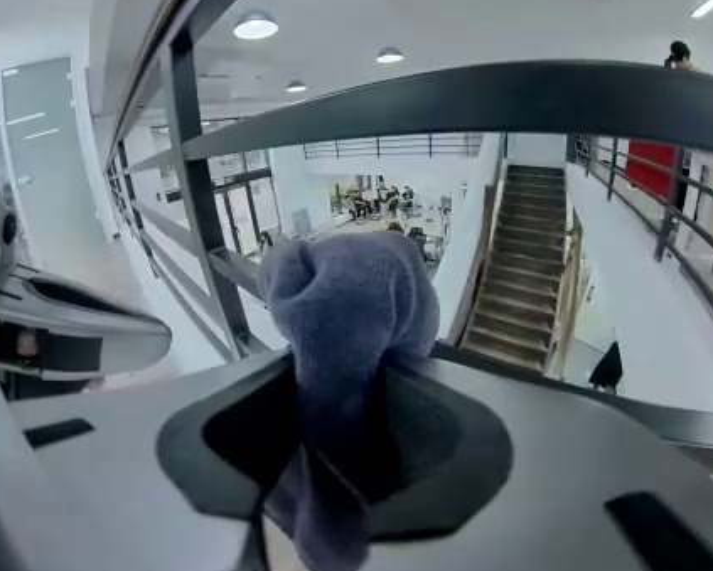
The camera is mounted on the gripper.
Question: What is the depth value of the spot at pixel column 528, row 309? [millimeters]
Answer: approximately 3593 millimeters

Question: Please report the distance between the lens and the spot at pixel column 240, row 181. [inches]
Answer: approximately 269.9 inches

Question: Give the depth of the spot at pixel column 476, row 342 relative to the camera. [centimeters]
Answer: approximately 374.2 centimeters

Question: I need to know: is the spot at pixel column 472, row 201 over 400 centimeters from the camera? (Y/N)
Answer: N

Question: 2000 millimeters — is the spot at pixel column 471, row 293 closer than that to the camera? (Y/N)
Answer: N

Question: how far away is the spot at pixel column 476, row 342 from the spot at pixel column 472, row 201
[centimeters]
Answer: approximately 206.9 centimeters

